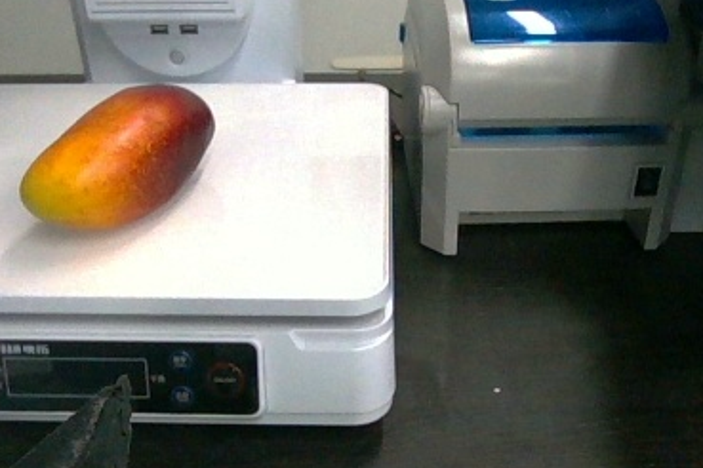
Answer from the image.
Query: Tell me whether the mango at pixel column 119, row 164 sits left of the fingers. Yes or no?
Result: yes
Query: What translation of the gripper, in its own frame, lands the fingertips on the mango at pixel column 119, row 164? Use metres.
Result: 0.131 metres to the left, 0.086 metres down, 0.260 metres forward
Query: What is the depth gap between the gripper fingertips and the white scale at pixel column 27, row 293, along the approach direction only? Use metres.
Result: roughly 0.209 metres
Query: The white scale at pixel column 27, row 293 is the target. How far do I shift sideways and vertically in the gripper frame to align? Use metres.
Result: 0.163 metres to the left, 0.127 metres down
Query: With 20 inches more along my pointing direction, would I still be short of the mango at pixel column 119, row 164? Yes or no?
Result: no
